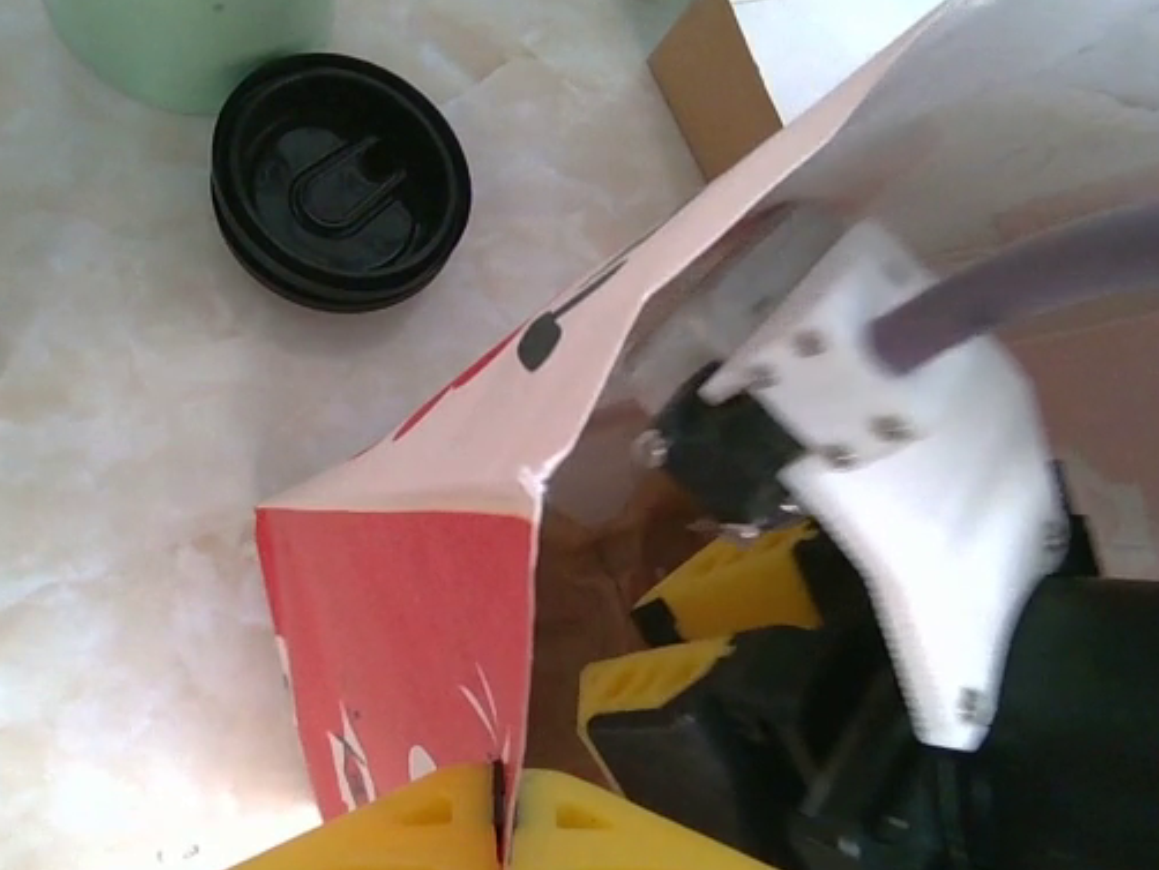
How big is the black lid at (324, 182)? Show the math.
Real size ≈ 9.0 cm
Opposite edges: (213, 182), (469, 182)
Size in the image = 469 − 213 = 256 px
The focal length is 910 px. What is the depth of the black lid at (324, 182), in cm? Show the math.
Distance = focal length × real size / size in the image = 910 × 9.0 / 256 = 32.0 cm
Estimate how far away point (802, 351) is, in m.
0.126
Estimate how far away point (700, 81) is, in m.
0.377
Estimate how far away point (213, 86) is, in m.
0.319
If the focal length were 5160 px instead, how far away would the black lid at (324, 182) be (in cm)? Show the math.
Distance = focal length × real size / size in the image = 5160 × 9.0 / 256 = 181.4 cm
